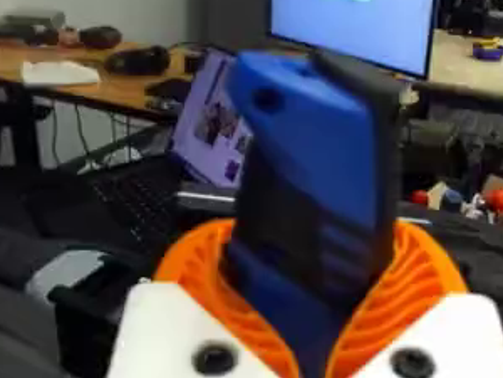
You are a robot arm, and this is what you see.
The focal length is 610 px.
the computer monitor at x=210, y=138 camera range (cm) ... 92.9
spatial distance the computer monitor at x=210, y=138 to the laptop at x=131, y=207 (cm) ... 15.5
